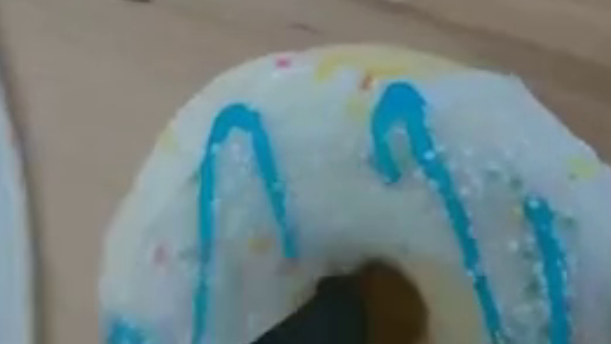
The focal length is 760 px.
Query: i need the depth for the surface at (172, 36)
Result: 0.138 metres
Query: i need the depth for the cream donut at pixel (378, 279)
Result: 0.099 metres
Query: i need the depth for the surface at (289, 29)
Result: 0.131 metres
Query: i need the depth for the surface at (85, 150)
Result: 0.145 metres
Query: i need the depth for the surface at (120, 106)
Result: 0.142 metres
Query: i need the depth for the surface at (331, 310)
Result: 0.095 metres
